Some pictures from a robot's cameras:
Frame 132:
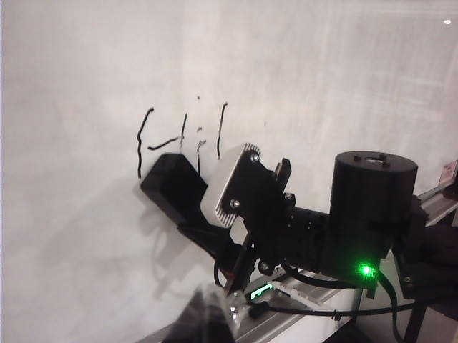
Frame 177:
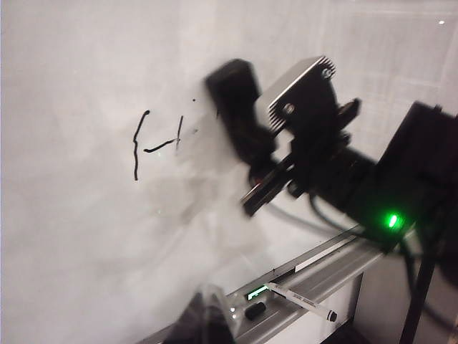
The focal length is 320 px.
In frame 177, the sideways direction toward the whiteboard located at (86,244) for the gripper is left.
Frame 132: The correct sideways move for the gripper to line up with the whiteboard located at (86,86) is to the left.
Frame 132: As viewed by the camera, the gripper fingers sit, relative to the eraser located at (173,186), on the right.
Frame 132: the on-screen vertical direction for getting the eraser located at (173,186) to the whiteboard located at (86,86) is up
